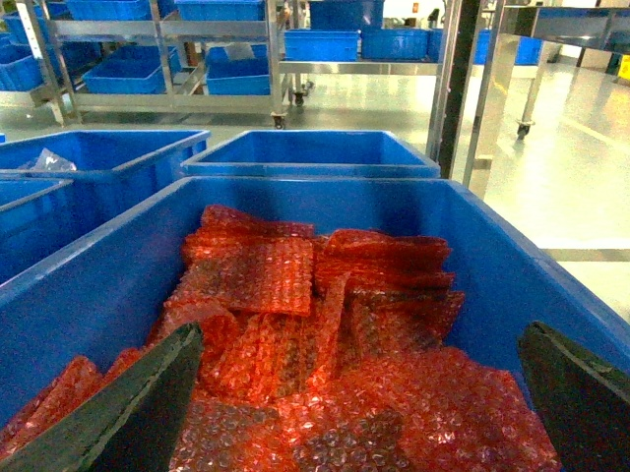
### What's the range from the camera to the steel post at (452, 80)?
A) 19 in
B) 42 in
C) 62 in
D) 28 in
D

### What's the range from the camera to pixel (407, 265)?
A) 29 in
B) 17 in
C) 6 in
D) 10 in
B

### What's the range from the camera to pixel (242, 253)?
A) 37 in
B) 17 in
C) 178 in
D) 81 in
B

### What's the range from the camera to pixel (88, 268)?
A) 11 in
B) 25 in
A

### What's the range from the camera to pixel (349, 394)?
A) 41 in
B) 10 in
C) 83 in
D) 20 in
B

